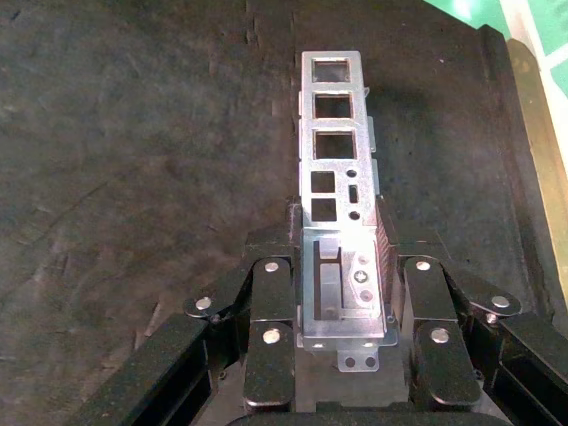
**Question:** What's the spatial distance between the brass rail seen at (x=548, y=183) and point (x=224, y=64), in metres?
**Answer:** 0.240m

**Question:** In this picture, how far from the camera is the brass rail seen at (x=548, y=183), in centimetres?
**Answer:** 29.5cm

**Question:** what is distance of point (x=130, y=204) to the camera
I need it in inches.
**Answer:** 6.4in

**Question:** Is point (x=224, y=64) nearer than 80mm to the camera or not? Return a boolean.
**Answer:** False

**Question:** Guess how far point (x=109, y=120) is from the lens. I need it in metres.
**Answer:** 0.165m

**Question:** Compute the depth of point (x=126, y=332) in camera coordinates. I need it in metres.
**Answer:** 0.150m

